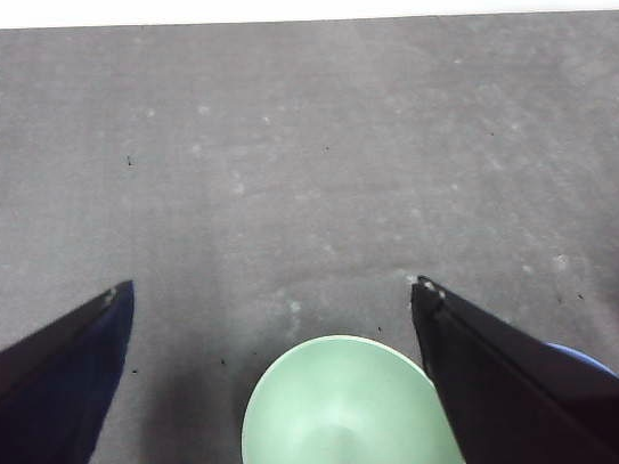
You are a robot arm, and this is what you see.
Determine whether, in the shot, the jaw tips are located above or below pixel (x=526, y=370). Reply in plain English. In the shot, the jaw tips are above pixel (x=526, y=370).
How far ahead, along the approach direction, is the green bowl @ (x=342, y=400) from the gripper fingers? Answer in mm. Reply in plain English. To be level with the green bowl, the gripper must still advance 215mm.
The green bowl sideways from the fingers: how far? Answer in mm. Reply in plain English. The lateral offset of the green bowl from the gripper fingertips is 55mm to the right.
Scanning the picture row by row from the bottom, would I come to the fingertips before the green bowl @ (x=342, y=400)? No.
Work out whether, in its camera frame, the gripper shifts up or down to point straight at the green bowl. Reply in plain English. For pointing at the green bowl, the required shift in the wrist image is down.
